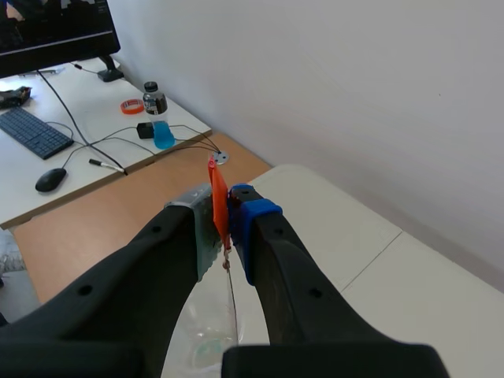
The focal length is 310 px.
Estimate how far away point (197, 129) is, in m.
1.142
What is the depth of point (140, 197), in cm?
90.1
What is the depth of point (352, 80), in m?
0.637
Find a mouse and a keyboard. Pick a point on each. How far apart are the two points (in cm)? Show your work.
Mouse: at (50, 179), depth ≈ 91.0 cm
Keyboard: at (35, 132), depth ≈ 109.7 cm
Difference in the image plane ≈ 25.1 cm
Depth difference = 109.7 - 91.0 = 18.7 cm
Distance = √(difference in the image plane² + depth difference²) = √(25.1² + 18.7²) = 31.3 cm
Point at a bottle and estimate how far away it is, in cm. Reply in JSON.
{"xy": [158, 118], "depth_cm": 100.3}
